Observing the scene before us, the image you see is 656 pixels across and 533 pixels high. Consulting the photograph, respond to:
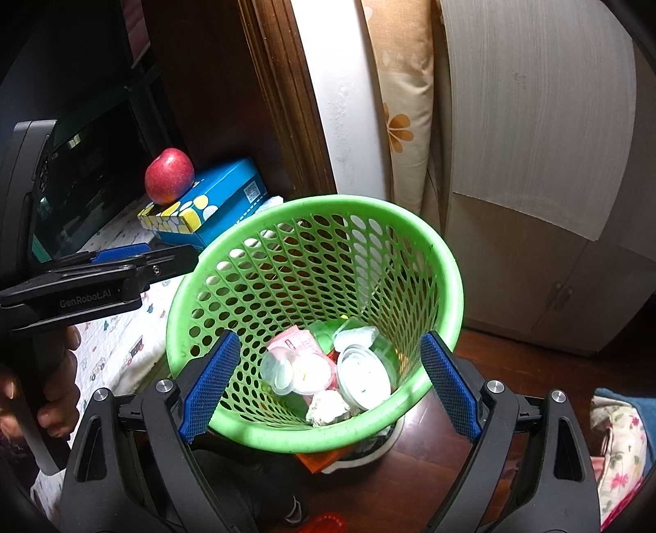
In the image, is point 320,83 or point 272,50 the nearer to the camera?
point 272,50

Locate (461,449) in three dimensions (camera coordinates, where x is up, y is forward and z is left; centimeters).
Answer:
(-53.4, 50.7, -37.9)

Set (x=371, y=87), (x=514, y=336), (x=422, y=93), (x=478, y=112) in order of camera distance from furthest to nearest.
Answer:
1. (x=514, y=336)
2. (x=371, y=87)
3. (x=422, y=93)
4. (x=478, y=112)

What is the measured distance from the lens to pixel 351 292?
383 millimetres

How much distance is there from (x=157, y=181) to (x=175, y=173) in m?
0.03

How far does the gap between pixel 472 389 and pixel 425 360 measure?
3.8cm

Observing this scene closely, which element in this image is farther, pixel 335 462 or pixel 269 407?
pixel 335 462

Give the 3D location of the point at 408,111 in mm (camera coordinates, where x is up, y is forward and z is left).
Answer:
(340, 466, -172)

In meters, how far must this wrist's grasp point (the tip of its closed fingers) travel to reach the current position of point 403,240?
0.16

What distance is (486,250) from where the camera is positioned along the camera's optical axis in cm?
51.9

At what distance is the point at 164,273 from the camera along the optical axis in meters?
0.13

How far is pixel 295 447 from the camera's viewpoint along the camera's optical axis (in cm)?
11.8

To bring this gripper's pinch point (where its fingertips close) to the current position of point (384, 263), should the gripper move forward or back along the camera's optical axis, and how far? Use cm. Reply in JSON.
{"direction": "forward", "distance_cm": 17.9}

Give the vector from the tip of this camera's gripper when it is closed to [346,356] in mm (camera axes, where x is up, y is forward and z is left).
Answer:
(-81, 178, -20)

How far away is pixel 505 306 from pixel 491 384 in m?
0.70

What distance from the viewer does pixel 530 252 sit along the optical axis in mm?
442

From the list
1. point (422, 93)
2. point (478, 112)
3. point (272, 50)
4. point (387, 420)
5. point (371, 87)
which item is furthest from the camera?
point (371, 87)

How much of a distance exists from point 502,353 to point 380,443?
1.880 ft

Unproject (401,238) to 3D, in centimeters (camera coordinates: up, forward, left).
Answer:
(2.8, 25.9, -7.5)

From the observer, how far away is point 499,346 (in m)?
0.70

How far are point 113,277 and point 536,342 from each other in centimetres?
98.6

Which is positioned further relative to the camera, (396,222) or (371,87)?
(371,87)

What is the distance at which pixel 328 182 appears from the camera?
42.7 centimetres

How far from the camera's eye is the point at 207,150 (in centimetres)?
43.0

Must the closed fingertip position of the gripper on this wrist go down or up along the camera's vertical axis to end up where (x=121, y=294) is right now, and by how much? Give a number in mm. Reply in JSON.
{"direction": "up", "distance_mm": 23}

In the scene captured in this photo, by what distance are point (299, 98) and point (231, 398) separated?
385 millimetres

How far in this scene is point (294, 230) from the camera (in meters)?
0.32
